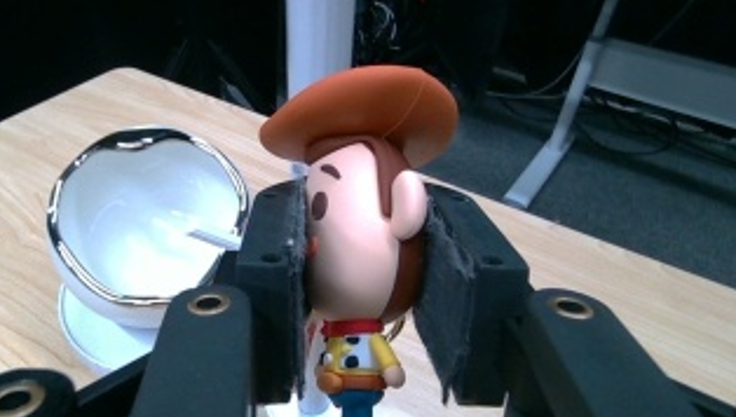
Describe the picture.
A black gripper holds a cowboy figurine by its head above a light wooden table, with a shiny white bowl-like object with a silver rim to the left and dark carpet in the background.

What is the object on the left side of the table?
It is a glossy white, rounded bowl-like object with a wavy silver rim.

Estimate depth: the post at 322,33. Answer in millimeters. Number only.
144

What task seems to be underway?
Gripping a toy figure

